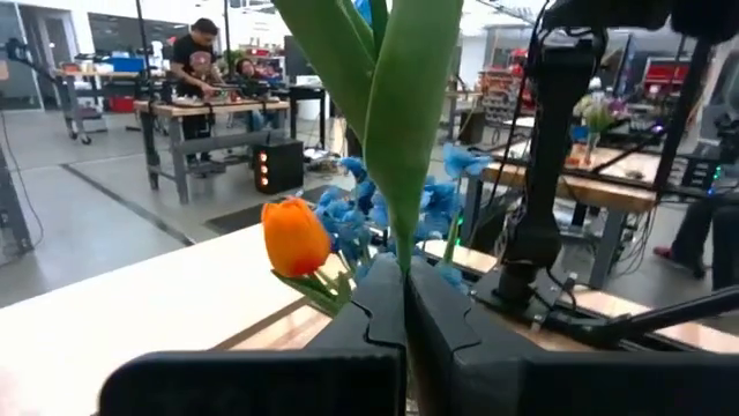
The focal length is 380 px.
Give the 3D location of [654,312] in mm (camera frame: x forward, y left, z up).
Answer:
(507, -387, -139)

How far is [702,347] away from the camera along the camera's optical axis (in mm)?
543

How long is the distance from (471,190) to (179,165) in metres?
2.52

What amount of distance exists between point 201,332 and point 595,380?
360mm

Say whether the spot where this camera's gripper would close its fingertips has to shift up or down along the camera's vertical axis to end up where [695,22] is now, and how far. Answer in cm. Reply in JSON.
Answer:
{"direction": "up", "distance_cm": 13.9}

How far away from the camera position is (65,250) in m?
2.39

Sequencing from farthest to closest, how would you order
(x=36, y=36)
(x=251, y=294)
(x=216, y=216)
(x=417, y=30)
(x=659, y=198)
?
(x=36, y=36), (x=216, y=216), (x=659, y=198), (x=251, y=294), (x=417, y=30)

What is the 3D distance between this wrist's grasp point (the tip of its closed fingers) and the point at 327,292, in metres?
0.13

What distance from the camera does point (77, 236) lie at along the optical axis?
255.8cm

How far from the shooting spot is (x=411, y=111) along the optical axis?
0.08 metres

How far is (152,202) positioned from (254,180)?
1000mm

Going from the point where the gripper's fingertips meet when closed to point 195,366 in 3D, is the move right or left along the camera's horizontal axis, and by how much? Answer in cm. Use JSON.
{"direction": "left", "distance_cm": 2.7}

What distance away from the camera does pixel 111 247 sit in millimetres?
2453

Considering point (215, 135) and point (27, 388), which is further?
point (215, 135)

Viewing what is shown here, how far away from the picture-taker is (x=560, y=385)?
0.04 metres

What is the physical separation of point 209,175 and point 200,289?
12.627 feet

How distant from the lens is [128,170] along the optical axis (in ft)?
13.03

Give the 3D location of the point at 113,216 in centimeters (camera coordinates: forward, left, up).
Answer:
(288.7, 201.0, -4.5)

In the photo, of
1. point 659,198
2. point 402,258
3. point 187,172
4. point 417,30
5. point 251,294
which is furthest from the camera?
point 187,172

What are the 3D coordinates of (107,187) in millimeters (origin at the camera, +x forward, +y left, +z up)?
(3460, 2463, 216)

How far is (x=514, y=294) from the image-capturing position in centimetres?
62.5

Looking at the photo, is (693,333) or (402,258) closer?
(402,258)

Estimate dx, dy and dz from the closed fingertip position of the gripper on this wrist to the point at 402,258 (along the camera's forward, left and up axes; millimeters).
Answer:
(-15, 2, 7)

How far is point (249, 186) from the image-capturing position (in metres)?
3.75

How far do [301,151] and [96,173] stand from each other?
213.4 cm

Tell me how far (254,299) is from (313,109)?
4.57 metres

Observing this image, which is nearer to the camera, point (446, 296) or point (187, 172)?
point (446, 296)
